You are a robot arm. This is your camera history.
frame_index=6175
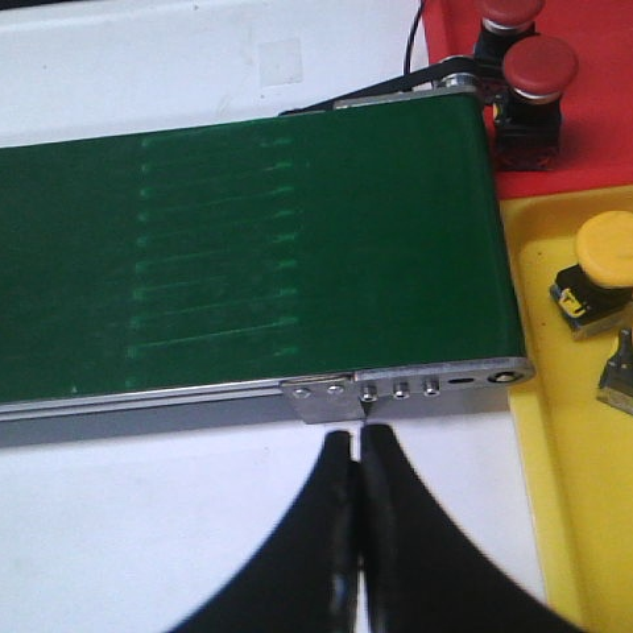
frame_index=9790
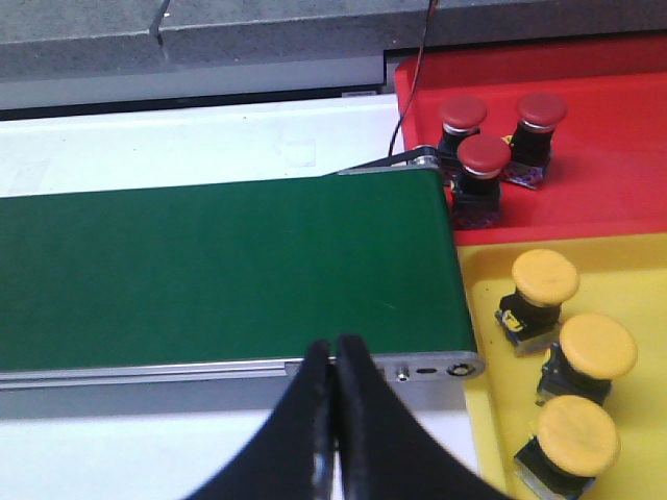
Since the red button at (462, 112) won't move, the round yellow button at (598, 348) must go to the left in the image to meet it.
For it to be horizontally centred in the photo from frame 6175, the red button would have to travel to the left.
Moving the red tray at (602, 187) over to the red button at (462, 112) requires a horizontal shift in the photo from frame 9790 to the left.
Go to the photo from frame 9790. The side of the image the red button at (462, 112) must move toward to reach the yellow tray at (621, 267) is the right.
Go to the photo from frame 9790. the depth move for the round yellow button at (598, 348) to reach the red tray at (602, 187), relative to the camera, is farther
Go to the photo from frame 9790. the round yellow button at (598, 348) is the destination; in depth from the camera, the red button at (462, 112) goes closer
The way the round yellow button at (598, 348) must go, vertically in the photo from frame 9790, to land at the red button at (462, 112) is up.
